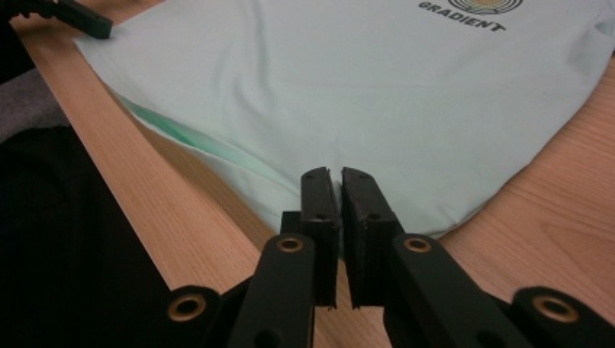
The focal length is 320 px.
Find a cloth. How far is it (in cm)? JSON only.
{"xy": [421, 92], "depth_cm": 19.9}
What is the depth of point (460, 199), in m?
0.153
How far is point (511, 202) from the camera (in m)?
0.151
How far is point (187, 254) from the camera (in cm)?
16.0
